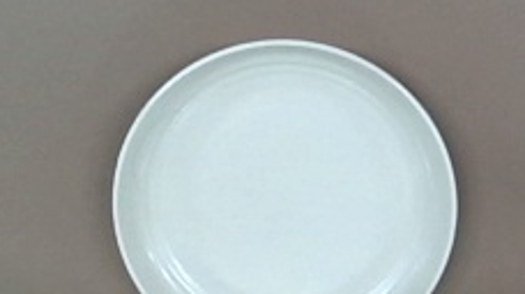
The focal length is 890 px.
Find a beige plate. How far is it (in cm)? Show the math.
Position in the image: (284, 205)
Edge pixels: (111, 204), (459, 204)
Size in the image = 459 - 111 = 348 px
Actual size ≈ 20.1 cm
Depth = focal length · actual size / size in the image = 890 · 20.1 / 348 = 51.4 cm
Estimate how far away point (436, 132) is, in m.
0.503
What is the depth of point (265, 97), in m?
0.518
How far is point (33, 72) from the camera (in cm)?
51.7
